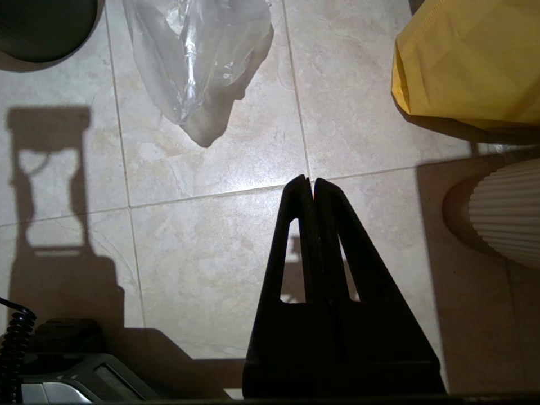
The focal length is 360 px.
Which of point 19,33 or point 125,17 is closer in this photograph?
point 19,33

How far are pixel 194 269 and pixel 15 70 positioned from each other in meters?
0.46

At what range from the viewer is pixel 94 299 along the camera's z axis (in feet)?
2.02

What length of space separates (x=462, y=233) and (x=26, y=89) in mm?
759

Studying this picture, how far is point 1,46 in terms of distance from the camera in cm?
57.2

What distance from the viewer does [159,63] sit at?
62.6 centimetres

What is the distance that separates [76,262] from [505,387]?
74.3 cm

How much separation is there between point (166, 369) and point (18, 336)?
294 mm

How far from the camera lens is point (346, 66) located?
1.985 feet

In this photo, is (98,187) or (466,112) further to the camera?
(98,187)

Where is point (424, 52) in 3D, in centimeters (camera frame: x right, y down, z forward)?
(20.9, -20.4, 48.2)

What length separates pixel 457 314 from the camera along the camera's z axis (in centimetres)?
58.8

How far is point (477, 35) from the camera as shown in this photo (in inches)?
15.10

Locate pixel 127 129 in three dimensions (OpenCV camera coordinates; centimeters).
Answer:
(-24.0, -12.4, 62.4)

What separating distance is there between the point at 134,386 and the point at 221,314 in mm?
199

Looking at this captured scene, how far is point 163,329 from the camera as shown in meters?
0.61

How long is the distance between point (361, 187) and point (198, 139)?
0.28 meters

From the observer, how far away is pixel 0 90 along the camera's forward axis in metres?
0.64

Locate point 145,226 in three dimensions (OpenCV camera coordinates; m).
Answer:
(-0.206, 0.040, 0.616)

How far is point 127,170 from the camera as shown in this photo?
621 millimetres

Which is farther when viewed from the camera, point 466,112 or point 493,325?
point 493,325
